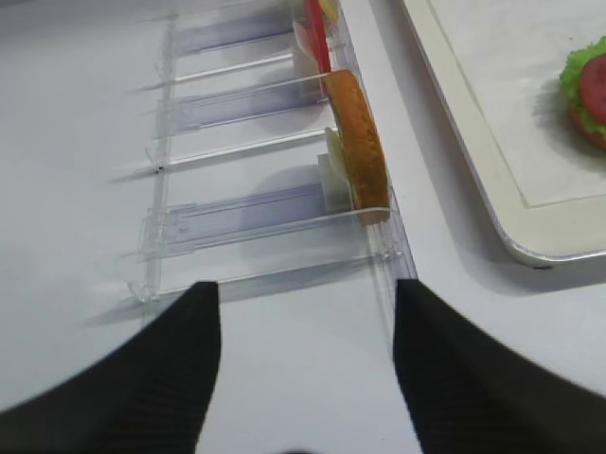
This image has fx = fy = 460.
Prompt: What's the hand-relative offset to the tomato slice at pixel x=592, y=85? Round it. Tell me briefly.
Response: You'd move 0.20 m to the right, 0.03 m up and 0.23 m forward.

